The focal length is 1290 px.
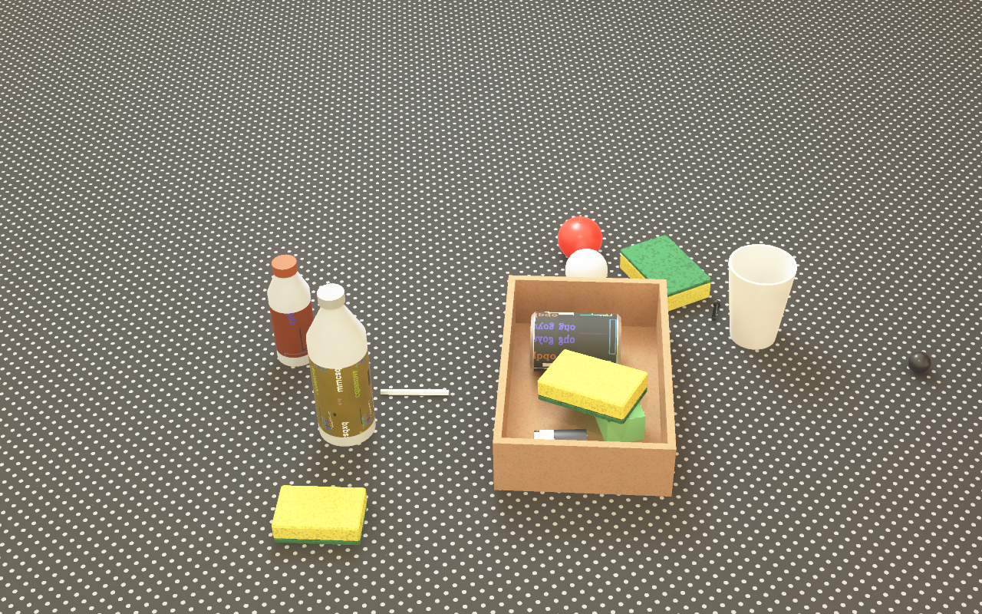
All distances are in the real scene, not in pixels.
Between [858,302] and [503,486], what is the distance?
0.574 metres

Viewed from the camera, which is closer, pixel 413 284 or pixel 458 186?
pixel 413 284

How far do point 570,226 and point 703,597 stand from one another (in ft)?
1.971

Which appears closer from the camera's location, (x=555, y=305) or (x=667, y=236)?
(x=555, y=305)

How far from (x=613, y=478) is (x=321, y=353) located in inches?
13.90

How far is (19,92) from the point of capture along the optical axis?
2.186 metres

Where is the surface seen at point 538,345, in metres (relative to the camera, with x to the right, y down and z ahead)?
(0.057, 0.047, 1.563)

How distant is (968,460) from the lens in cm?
148.4

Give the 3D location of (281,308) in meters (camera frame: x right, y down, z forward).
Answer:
(-0.256, 0.001, 1.573)

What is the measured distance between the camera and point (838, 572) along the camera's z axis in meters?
1.363

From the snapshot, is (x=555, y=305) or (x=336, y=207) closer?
(x=555, y=305)

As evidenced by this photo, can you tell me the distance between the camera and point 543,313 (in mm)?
1588

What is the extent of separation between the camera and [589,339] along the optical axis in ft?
5.115

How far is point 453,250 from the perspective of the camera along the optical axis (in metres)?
1.816

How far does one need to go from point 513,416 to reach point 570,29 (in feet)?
3.291

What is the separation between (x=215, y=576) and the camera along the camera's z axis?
4.512 feet

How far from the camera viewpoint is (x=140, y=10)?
2.416 meters
